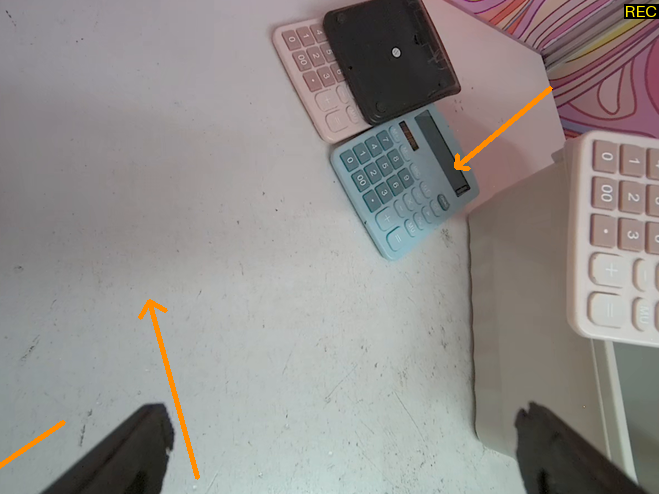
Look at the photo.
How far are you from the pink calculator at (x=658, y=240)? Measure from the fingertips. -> 9.4 inches
